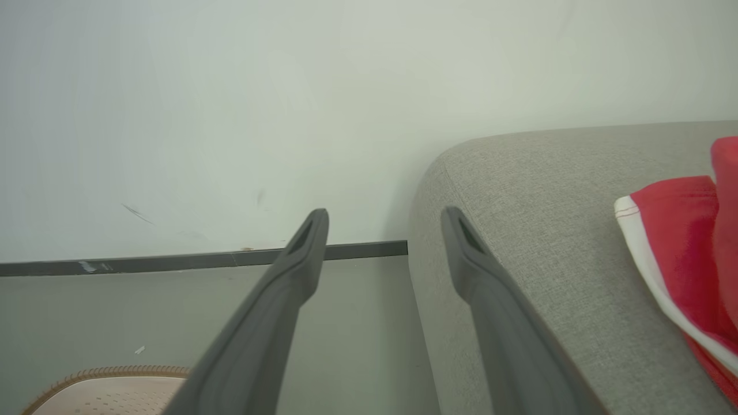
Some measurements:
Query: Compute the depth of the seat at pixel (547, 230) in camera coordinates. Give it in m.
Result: 0.227
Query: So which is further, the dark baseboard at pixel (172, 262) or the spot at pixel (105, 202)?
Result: dark baseboard at pixel (172, 262)
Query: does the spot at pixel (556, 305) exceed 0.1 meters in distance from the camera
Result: yes
